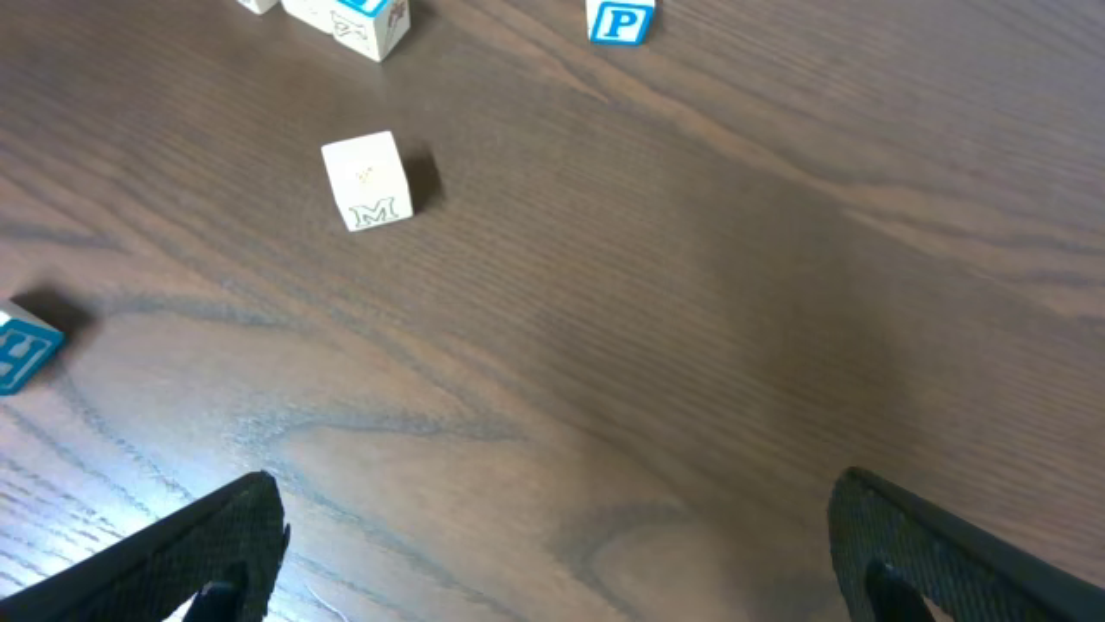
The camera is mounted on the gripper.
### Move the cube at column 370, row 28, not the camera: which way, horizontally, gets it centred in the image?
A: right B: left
A

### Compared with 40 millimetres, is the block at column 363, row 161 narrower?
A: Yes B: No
A

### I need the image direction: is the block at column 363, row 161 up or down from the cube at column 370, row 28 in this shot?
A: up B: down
B

